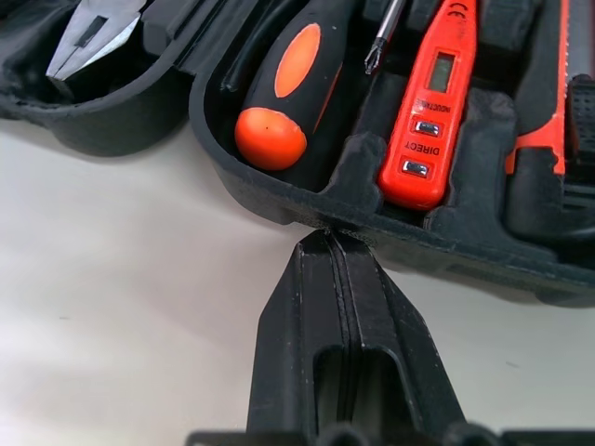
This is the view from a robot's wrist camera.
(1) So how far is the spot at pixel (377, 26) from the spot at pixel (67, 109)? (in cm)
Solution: Approx. 9.4 cm
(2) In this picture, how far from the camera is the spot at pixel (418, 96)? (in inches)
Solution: Approx. 4.2 in
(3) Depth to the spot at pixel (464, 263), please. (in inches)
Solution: Approx. 3.5 in
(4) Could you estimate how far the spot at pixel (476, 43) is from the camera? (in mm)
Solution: Approx. 114 mm
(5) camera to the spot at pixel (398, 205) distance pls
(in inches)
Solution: Approx. 4.0 in
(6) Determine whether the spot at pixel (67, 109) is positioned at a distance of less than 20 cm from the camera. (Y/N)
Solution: Y
